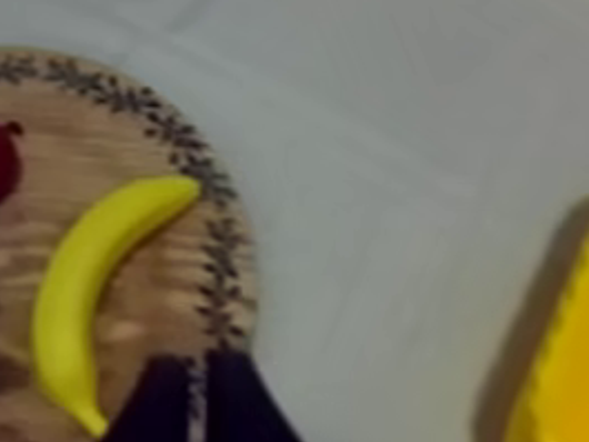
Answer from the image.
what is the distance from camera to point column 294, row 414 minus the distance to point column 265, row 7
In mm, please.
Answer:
-111 mm.
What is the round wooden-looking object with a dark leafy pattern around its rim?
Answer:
It is a round wooden board or plate.
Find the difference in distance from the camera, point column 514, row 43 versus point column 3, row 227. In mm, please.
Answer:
My estimate is 107 mm.
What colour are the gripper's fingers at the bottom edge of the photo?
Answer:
Black
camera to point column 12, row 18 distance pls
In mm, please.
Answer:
It's 528 mm away.
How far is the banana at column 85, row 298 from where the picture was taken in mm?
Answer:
Close to 423 mm.
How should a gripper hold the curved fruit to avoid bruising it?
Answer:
Gently, around its middle
